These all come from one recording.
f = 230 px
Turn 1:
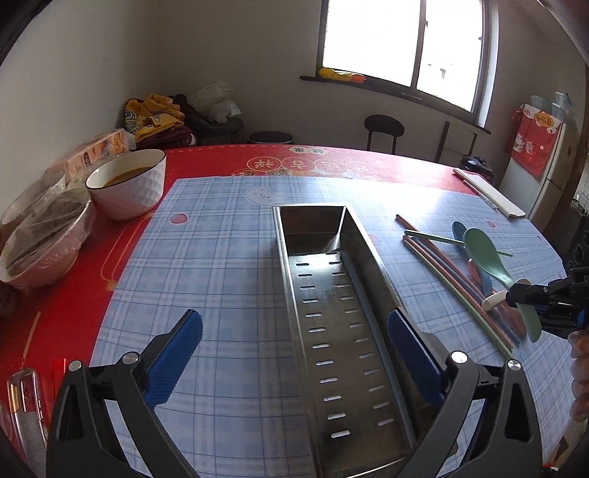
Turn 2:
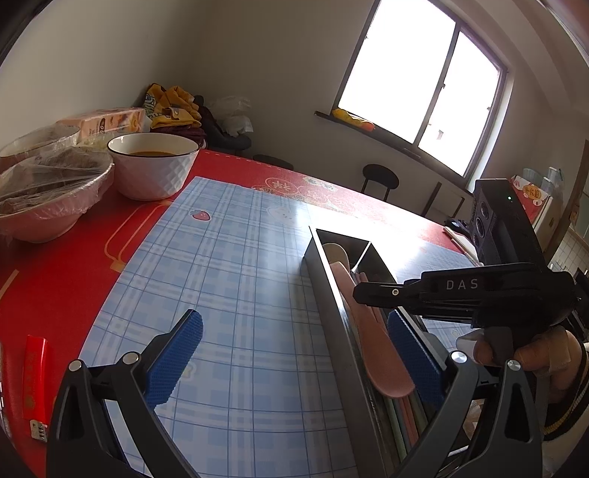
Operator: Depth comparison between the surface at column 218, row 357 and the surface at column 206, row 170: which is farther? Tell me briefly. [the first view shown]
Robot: The surface at column 206, row 170 is further.
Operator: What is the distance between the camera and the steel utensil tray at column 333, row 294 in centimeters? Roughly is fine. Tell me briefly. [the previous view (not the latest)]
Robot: The steel utensil tray at column 333, row 294 sits about 22 cm away.
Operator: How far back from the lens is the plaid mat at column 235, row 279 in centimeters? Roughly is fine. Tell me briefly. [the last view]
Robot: Maybe 22 cm.
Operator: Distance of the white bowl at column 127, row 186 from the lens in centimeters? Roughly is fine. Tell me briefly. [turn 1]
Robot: I'd say 25 cm.
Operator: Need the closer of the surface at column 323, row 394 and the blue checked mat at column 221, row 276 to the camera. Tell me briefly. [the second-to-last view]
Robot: It looks like the surface at column 323, row 394 is nearer.
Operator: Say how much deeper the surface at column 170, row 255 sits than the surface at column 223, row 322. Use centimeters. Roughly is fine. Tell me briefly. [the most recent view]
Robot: About 4 cm further away.
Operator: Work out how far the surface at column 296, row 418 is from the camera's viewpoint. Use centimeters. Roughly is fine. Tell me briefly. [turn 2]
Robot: Its depth is about 12 cm.
